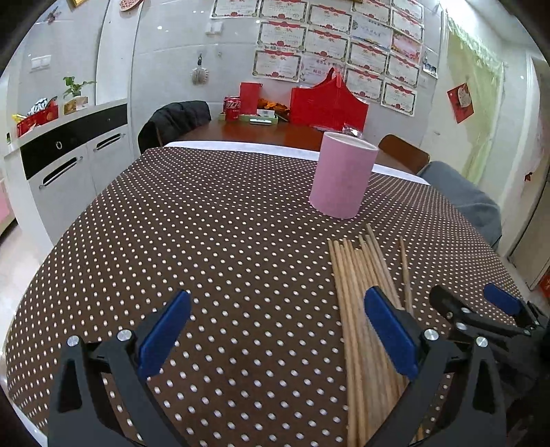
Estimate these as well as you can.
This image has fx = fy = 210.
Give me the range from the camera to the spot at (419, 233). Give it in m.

0.299 metres

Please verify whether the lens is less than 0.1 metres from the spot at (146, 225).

nope

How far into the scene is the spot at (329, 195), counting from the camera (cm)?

28.7 centimetres

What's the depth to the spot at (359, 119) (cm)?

97.6 centimetres

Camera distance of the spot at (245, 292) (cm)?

17.9 centimetres

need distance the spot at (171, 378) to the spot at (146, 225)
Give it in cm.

18.4 centimetres

